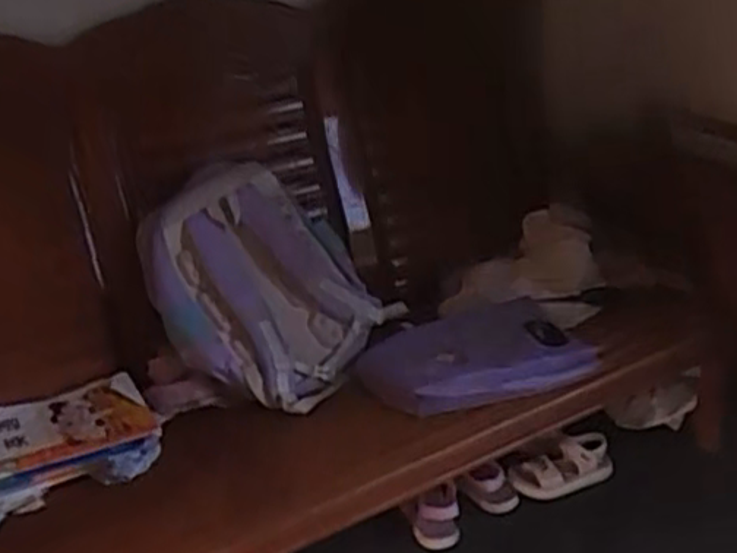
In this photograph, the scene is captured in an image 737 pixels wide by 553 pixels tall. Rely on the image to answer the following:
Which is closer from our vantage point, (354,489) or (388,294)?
(354,489)

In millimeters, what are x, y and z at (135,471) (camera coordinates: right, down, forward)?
(-371, 311, 1508)

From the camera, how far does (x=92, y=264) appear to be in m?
1.733

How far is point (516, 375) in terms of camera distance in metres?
1.600

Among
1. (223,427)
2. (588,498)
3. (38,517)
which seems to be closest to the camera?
(38,517)

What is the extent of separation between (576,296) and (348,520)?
72.6 cm

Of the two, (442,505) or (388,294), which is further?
(388,294)

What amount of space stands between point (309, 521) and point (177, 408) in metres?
0.401

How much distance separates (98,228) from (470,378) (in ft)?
2.381

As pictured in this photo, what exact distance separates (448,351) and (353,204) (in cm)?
51.7

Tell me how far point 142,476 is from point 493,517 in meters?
0.729

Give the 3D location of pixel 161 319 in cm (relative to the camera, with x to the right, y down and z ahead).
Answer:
(-36.9, 7.7, 169.1)

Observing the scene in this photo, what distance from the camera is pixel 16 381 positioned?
1.704 meters

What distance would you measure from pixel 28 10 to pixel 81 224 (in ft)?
1.536

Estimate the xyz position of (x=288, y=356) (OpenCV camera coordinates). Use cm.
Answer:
(-14.3, 14.3, 168.7)

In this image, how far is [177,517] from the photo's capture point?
139.7 centimetres

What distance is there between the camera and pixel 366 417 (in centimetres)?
159.1

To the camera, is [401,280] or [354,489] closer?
[354,489]

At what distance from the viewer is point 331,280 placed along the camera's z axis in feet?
5.937

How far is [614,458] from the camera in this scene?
6.466 ft

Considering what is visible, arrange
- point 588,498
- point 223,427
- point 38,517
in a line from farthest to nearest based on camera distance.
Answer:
point 588,498 > point 223,427 > point 38,517

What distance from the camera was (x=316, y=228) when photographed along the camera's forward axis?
6.099ft

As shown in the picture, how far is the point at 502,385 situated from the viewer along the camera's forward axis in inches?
62.65
